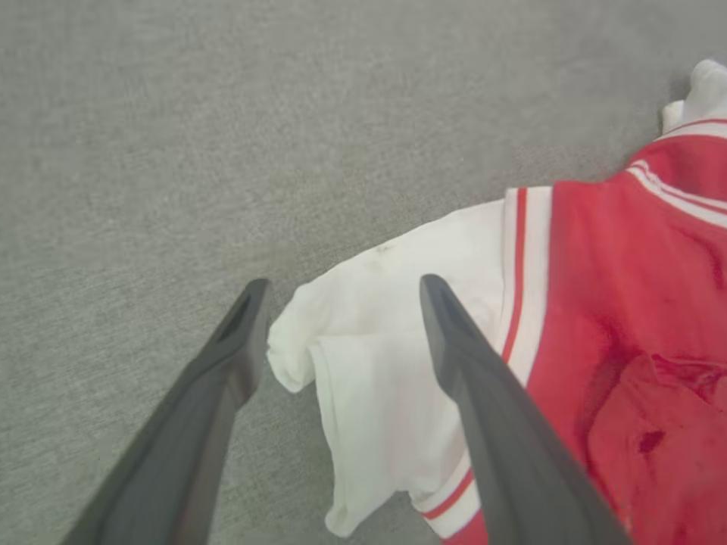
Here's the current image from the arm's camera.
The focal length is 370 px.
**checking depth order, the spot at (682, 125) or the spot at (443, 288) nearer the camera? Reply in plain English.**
Going with the spot at (443, 288).

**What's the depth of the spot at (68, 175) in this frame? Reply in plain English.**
I'd say 6.4 inches.

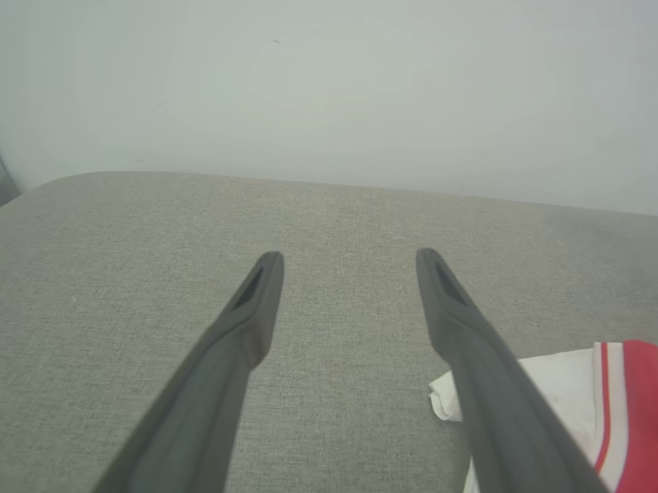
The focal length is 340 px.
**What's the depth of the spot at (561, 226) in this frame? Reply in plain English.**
I'd say 16.1 inches.

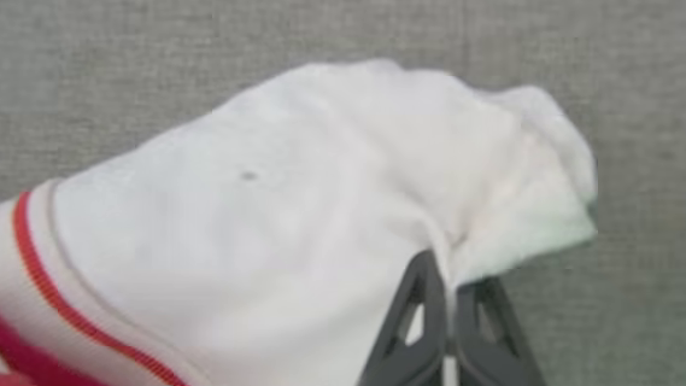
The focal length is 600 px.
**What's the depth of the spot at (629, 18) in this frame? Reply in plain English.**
I'd say 5.2 inches.

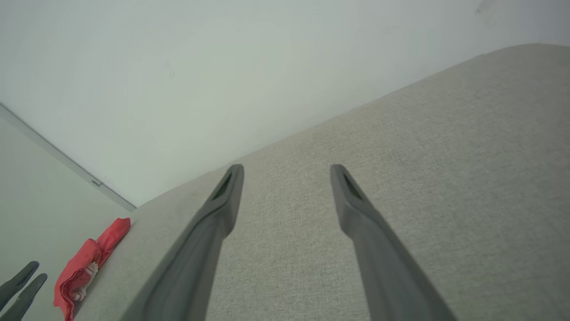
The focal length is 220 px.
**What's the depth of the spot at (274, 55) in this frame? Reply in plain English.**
I'd say 22.1 inches.

